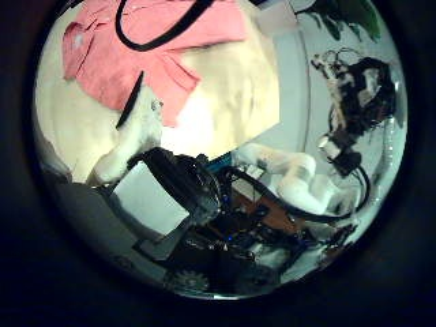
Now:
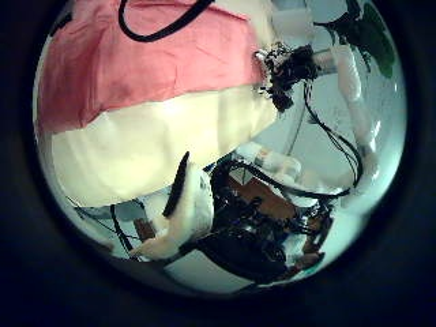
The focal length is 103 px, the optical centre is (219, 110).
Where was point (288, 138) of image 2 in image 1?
[297, 144]
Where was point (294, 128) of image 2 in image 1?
[303, 132]
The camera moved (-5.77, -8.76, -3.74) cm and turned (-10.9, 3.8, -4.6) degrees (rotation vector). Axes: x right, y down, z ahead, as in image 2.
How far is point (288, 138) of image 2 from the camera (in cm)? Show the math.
Match in image 1: (297, 144)
Lens distortion: too large to triangulate
Depth ~ 105.4 cm
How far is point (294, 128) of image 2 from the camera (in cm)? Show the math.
Match in image 1: (303, 132)
Lens distortion: too large to triangulate
Depth ~ 97.6 cm
